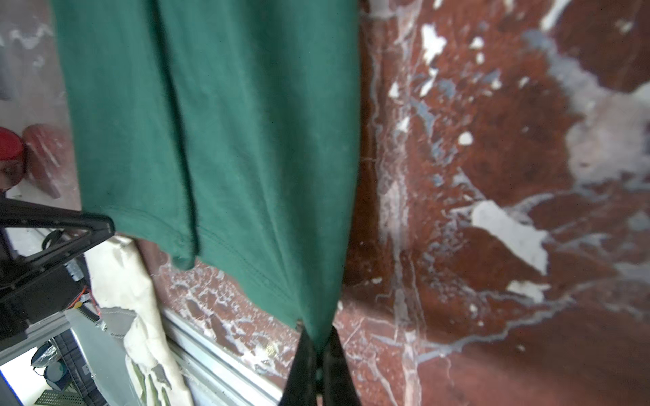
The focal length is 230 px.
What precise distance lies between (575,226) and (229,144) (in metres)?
0.124

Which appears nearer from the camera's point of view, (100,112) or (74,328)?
(100,112)

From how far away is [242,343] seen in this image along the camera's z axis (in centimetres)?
17.8

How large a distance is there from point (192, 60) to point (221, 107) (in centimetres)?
2.5

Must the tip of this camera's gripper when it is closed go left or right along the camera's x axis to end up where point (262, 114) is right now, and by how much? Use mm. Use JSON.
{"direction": "left", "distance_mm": 20}

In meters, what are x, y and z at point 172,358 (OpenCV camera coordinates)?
(-0.154, 0.155, 0.245)

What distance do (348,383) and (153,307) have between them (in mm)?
249

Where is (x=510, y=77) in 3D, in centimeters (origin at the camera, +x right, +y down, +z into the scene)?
(5.4, -3.3, 6.4)

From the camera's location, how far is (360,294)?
0.360ft

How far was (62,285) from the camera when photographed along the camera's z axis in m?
0.304

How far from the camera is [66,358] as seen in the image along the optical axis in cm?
151.1

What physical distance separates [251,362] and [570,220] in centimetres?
20.2

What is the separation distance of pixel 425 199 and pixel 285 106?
0.204 feet

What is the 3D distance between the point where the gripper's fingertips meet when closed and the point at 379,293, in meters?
0.034

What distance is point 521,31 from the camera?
0.060 m

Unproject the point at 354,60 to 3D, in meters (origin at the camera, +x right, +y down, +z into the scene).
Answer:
(0.013, -0.047, 0.079)

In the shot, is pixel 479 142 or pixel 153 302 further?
pixel 153 302

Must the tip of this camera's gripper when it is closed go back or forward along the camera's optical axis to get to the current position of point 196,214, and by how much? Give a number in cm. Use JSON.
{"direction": "forward", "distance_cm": 4.3}

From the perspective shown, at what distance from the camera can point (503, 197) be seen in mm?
72

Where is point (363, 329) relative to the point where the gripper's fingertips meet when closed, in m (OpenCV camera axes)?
(0.025, 0.008, 0.020)

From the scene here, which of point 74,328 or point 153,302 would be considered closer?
point 153,302

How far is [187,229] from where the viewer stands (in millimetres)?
141

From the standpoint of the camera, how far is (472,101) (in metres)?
0.069

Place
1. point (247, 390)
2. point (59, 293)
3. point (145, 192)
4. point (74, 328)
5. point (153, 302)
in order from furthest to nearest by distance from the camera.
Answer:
point (74, 328)
point (59, 293)
point (153, 302)
point (247, 390)
point (145, 192)

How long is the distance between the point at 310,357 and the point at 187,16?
0.440 feet

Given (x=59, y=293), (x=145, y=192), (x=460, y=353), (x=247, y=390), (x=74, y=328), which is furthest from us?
(x=74, y=328)

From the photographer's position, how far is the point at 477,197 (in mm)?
76
